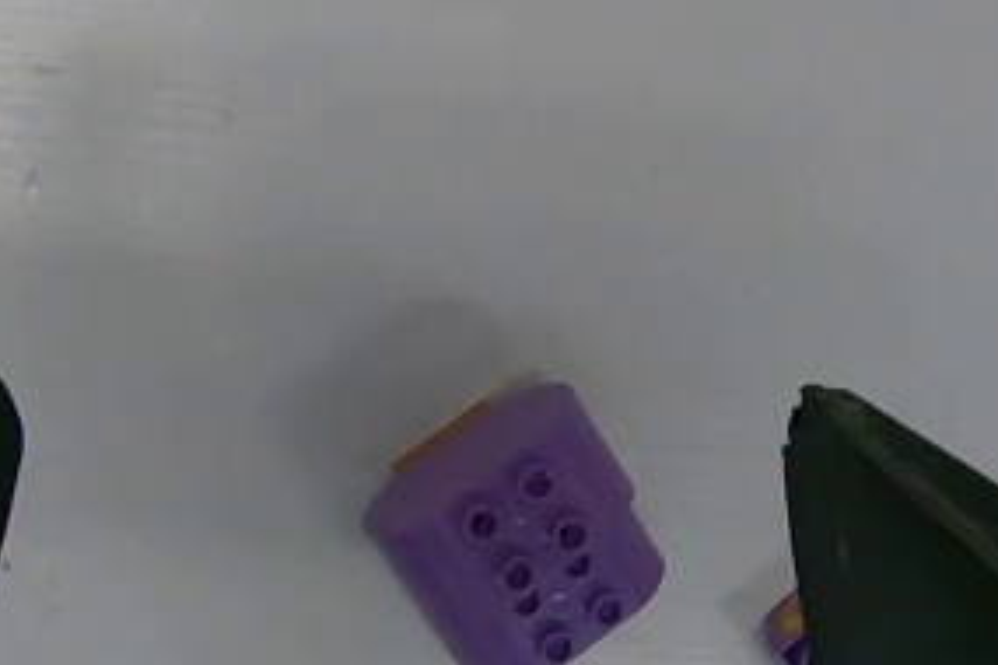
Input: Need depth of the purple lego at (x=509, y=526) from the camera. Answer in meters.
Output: Roughly 0.327 m.
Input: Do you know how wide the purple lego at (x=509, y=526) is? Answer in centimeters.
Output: Roughly 5.8 cm.
